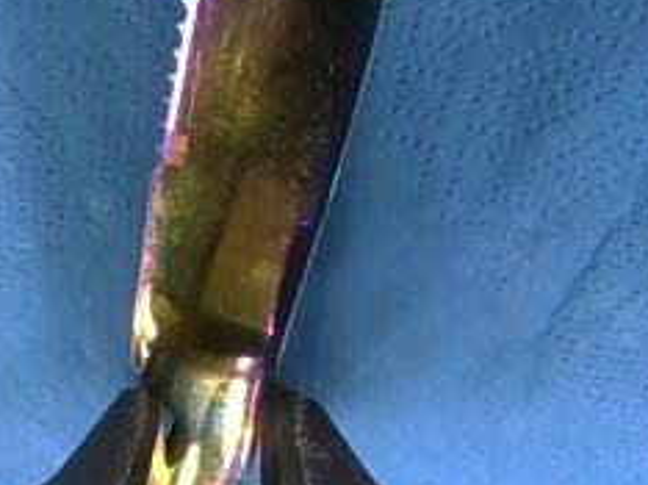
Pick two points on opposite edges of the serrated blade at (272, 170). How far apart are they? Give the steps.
Actual size ≈ 1.9 cm
Edges: (165, 142), (331, 186)
Size in the image = √((331 - 165)² + (186 - 142)²) = 172 px
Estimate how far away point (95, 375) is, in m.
0.15
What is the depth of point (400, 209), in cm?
13.0
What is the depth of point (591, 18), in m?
0.11
